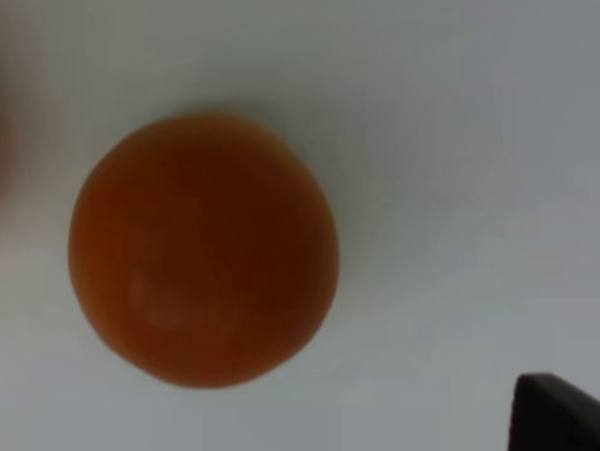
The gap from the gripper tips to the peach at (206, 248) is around 0.051 metres.
